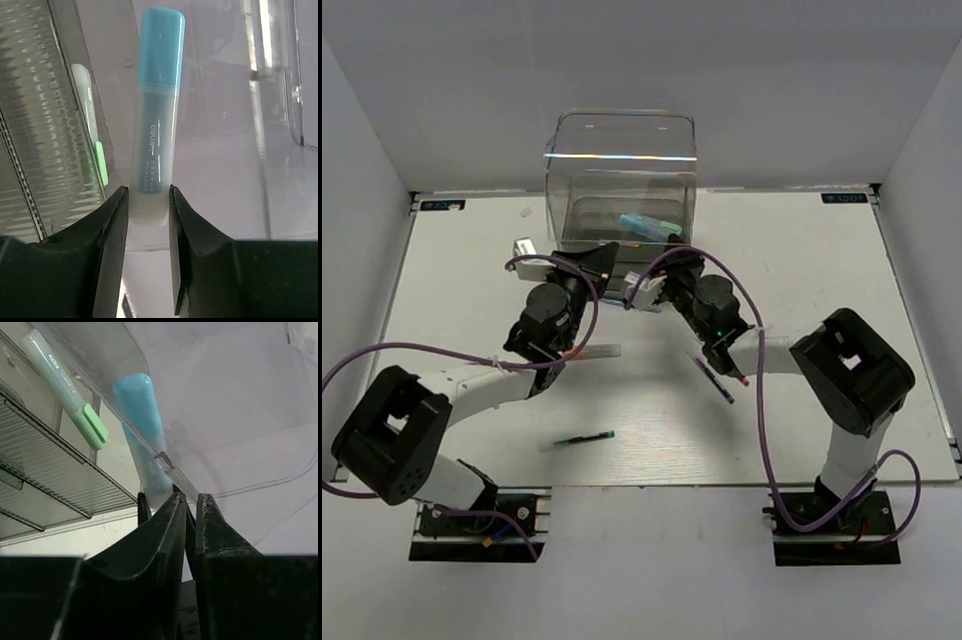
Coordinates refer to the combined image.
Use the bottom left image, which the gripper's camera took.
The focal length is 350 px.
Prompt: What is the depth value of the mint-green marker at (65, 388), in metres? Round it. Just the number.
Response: 0.30

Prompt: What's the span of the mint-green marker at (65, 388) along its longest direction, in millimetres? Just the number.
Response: 112

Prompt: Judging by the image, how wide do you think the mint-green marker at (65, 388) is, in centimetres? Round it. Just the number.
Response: 2

